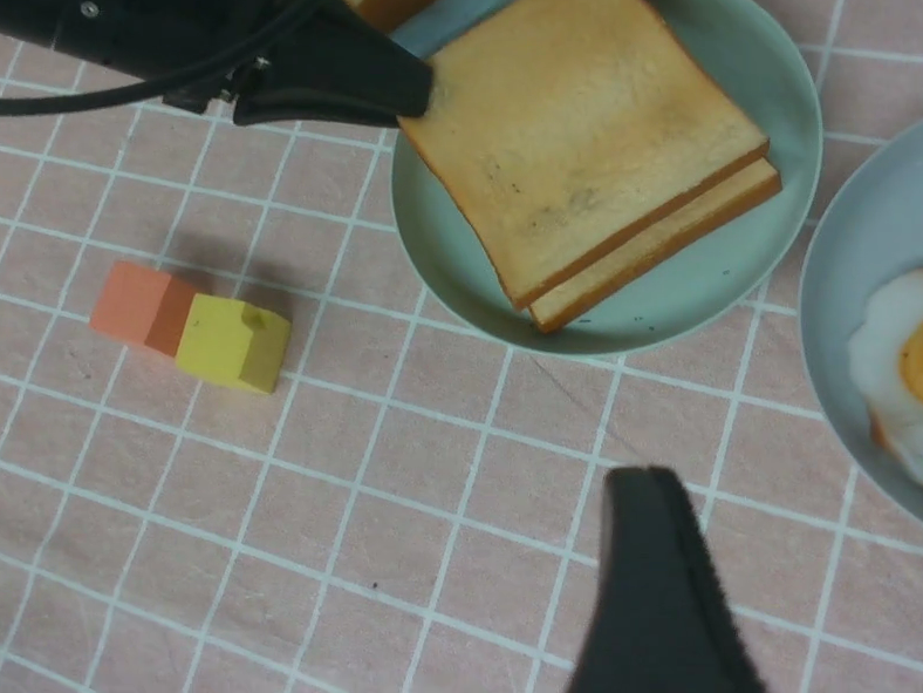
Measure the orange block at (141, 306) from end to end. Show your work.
True span ≈ 4.2 cm
Endpoints: (102, 293), (185, 321)
Span in the image = √((185 − 102)² + (321 − 293)²) = 88 px
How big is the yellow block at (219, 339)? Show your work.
True span ≈ 4.7 cm
Endpoints: (184, 329), (282, 359)
Span in the image = √((282 − 184)² + (359 − 329)²) = 102 px
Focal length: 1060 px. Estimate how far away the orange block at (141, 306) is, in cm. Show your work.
Distance from the camera = focal length × true span ÷ span in the image = 1060 × 4.2 ÷ 88 = 50.6 cm
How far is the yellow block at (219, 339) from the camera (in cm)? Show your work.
Distance from the camera = focal length × true span ÷ span in the image = 1060 × 4.7 ÷ 102 = 48.8 cm
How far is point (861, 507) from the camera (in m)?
0.400
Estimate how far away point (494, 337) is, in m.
0.448
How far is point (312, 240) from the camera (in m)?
0.516
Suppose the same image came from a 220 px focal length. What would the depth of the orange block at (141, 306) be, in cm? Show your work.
Distance from the camera = focal length × true span ÷ span in the image = 220 × 4.2 ÷ 88 = 10.5 cm
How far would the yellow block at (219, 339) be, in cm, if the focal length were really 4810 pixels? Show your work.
Distance from the camera = focal length × true span ÷ span in the image = 4810 × 4.7 ÷ 102 = 221.6 cm
